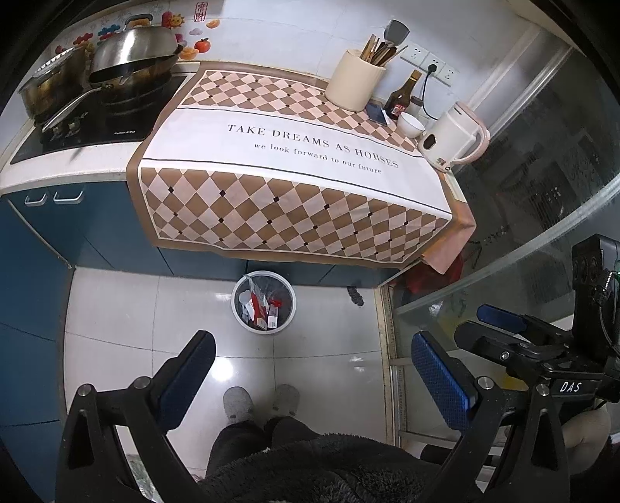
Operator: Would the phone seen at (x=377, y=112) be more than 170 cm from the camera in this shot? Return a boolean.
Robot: false
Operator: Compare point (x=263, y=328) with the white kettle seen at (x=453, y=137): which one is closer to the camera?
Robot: the white kettle seen at (x=453, y=137)
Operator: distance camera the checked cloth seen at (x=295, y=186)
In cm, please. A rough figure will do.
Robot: approximately 50 cm
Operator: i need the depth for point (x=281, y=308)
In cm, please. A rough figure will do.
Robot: approximately 103 cm
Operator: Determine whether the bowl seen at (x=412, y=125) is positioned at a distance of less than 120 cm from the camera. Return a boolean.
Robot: true
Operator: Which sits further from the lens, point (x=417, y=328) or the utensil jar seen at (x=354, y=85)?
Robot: point (x=417, y=328)
